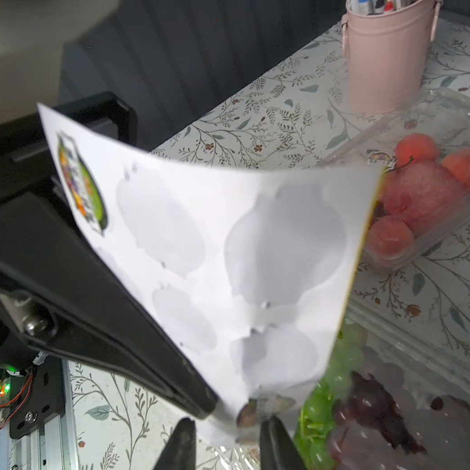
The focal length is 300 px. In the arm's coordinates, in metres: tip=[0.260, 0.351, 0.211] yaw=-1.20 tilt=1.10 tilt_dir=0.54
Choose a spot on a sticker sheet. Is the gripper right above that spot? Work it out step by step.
Sticker sheet: pixel (234, 241)
Spot straight below the gripper: (234, 435)
Offset right in the image ≈ 0.020 m
Offset up in the image ≈ 0.020 m
Image right, in the arm's axes = (cos(yaw), sin(yaw)) = (cos(-1.20), sin(-1.20)) = (0.362, -0.932)
Image up, in the arm's axes = (-sin(yaw), cos(yaw)) = (0.932, 0.362)
Move = offset right × image right + offset up × image up = 0.020 × (0.362, -0.932) + 0.020 × (0.932, 0.362) = (0.026, -0.011) m
Target = tip + move = (0.260, 0.351) + (0.026, -0.011) = (0.286, 0.340) m
Distance to move = √(0.026² + (-0.011)²) = 0.028 m
Lined up (within 0.02 m)? 0.028 ≥ 0.02, so no
